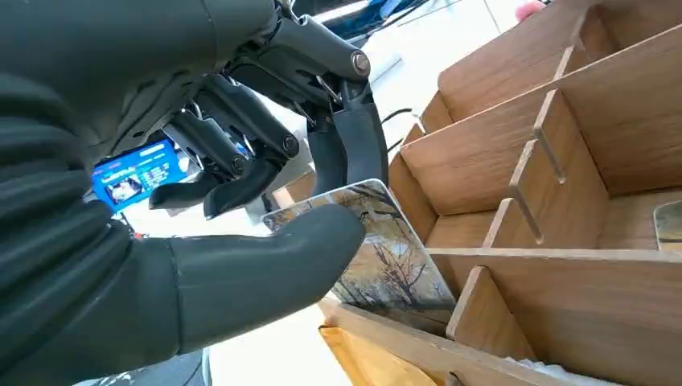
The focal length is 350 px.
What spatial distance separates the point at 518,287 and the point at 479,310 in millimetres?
12

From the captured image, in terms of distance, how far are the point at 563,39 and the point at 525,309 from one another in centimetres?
12.9

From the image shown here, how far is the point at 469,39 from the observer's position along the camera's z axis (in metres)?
0.500

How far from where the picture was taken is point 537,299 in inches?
3.67

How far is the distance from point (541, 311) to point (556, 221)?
0.116 feet

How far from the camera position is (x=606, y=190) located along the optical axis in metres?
0.132

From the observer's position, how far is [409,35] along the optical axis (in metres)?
0.466

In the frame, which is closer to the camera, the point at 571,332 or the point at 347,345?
the point at 571,332

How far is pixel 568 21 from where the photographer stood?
15.2cm

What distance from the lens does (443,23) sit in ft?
1.592

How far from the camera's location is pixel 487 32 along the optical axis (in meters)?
0.513

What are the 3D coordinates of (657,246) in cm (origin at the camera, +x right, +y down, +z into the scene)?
(9.9, 1.7, 10.9)

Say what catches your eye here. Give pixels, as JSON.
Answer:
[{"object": "glossy tree-printed card", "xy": [385, 265]}]

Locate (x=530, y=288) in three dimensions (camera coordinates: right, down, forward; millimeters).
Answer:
(50, 25, 93)

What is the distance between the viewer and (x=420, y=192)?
0.675ft

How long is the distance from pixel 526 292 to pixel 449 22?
0.490 metres
